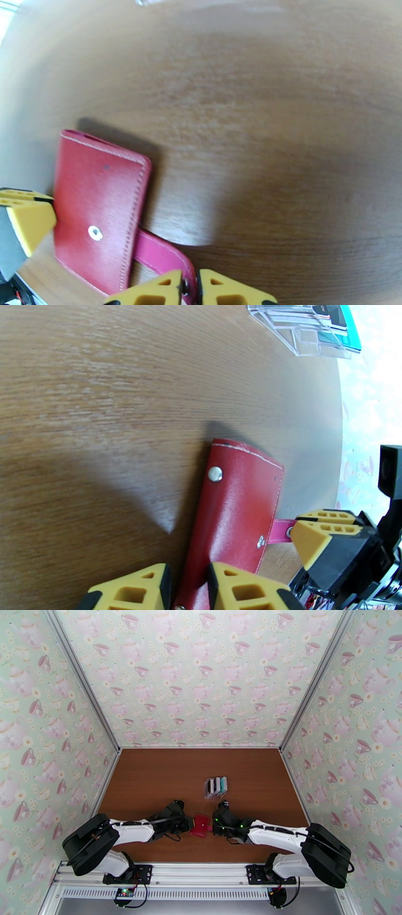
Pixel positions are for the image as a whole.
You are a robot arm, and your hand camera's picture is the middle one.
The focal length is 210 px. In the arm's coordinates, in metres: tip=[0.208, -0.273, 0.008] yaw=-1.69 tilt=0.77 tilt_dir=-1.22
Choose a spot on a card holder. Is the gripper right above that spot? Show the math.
Card holder: pixel (236, 505)
Spot straight below the gripper: (195, 566)
Gap right in the image: about 0.016 m
Gap up in the image: about 0.030 m
Image right, in the arm's axes = (cos(yaw), sin(yaw)) = (cos(-1.69), sin(-1.69)) = (-0.119, -0.993)
Image up, in the arm's axes = (-sin(yaw), cos(yaw)) = (0.993, -0.119)
Move = gap right * image right + gap up * image up = 0.016 * (-0.119, -0.993) + 0.030 * (0.993, -0.119) = (0.028, -0.019) m
Goal = tip + move = (0.208, -0.273) + (0.028, -0.019) = (0.236, -0.292) m
Distance to move = sqrt(0.028^2 + (-0.019)^2) = 0.034 m
Lined up (within 0.02 m)? 0.034 >= 0.02, so no
